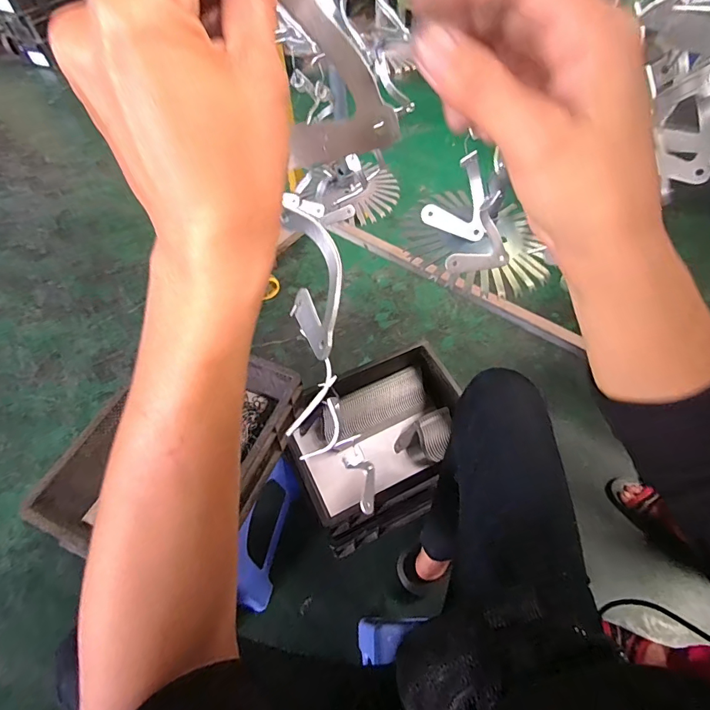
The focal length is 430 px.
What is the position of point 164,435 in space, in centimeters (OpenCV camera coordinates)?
(-7.4, 3.1, 16.7)

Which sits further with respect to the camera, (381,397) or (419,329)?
(419,329)

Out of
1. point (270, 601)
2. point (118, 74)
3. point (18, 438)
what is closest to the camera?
point (118, 74)

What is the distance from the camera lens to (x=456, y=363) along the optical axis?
115.4 cm

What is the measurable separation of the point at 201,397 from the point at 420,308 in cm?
110.1

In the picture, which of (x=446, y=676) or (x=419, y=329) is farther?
(x=419, y=329)

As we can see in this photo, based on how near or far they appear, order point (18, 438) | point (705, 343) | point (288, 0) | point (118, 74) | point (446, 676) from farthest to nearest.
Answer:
point (18, 438), point (446, 676), point (705, 343), point (288, 0), point (118, 74)

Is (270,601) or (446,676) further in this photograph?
(270,601)

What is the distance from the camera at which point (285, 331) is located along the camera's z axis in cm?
121.5

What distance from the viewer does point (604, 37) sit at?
147 mm

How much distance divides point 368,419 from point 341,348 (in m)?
0.33

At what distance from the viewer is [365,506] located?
21.53 inches

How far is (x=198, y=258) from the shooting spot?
0.15m

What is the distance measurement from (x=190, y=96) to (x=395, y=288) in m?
1.16

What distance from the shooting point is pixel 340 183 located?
2.725 feet

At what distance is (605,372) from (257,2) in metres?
0.25

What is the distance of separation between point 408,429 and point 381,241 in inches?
21.03

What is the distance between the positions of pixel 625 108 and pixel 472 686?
1.298 feet

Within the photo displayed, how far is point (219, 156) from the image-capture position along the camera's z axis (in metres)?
0.14

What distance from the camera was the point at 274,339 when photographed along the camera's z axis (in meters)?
1.19

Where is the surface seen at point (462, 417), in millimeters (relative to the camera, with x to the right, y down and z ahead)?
(151, 87, 602)

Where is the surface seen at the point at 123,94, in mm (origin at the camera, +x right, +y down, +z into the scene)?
(-67, -76, 124)

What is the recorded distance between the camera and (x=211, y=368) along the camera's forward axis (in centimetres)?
16.2
